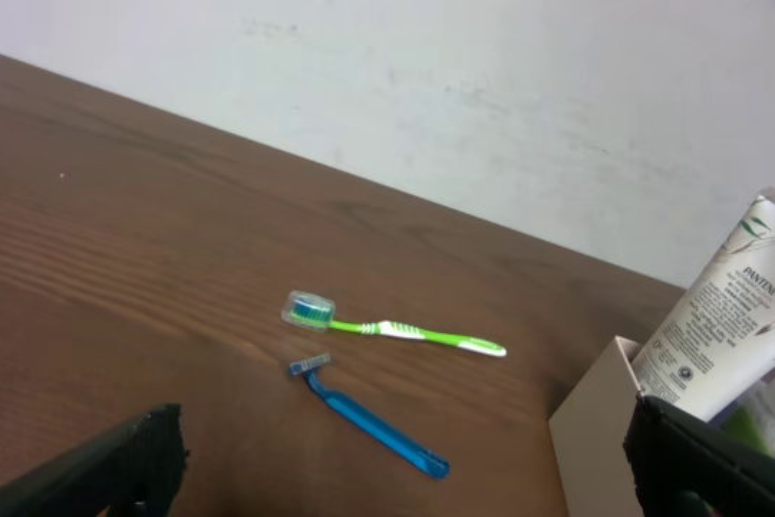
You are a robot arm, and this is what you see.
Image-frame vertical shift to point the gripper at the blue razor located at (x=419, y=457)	Down
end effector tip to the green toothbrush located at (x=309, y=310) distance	0.253 m
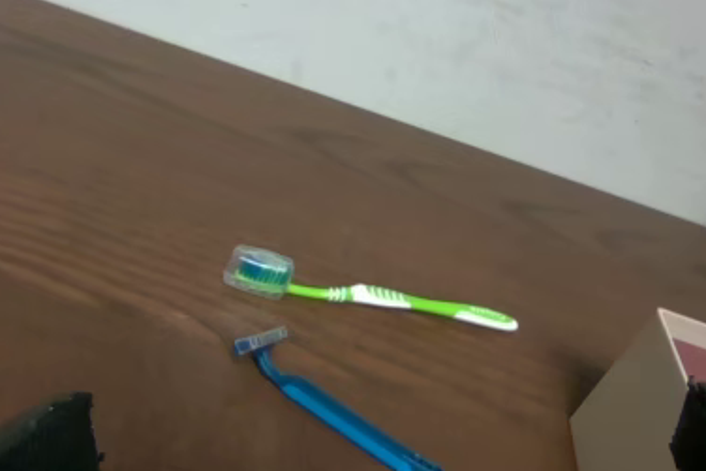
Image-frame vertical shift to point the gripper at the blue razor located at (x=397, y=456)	Down
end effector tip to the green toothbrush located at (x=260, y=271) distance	0.254 m
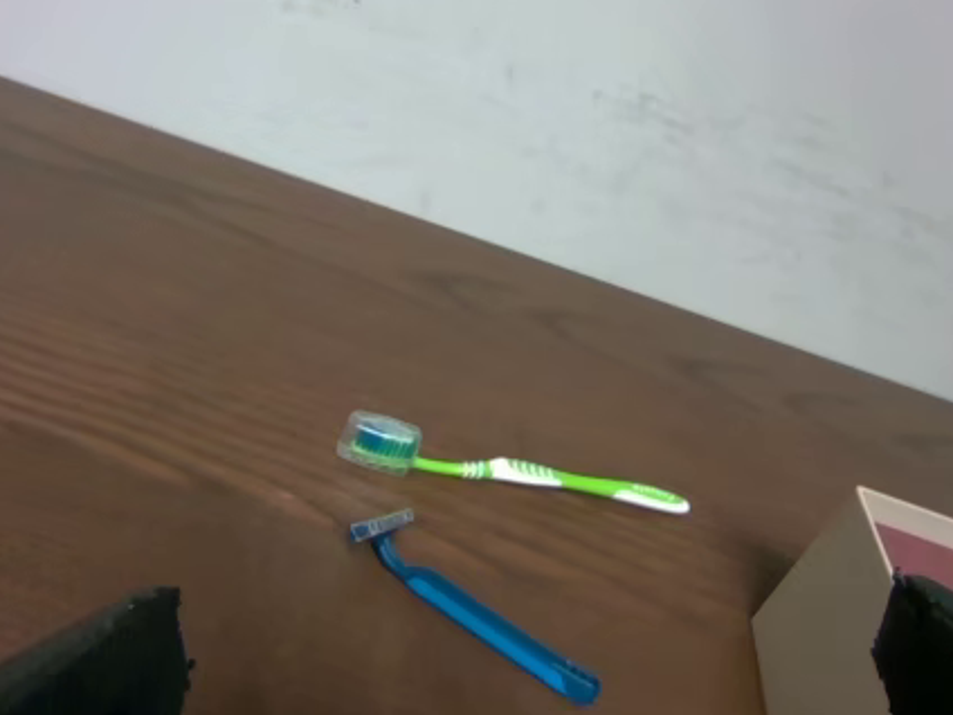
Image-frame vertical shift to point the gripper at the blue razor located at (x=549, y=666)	Down
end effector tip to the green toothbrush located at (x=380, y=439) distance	0.254 m
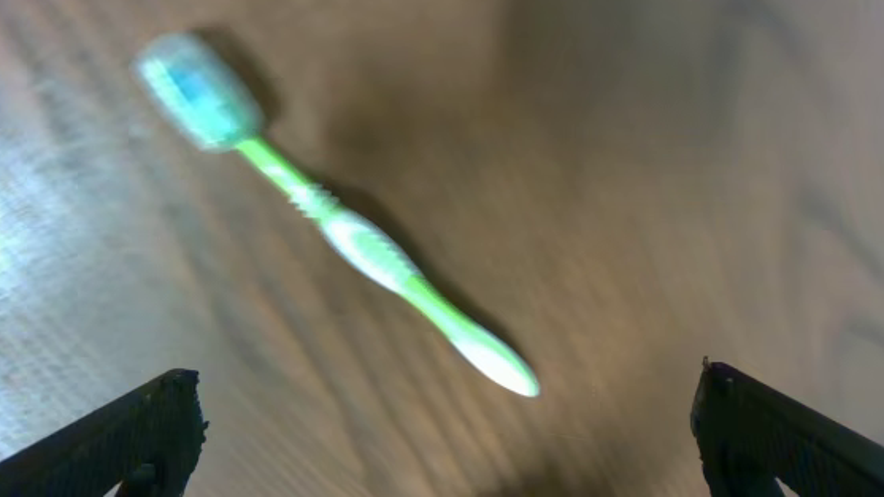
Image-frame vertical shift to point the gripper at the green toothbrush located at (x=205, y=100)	Up
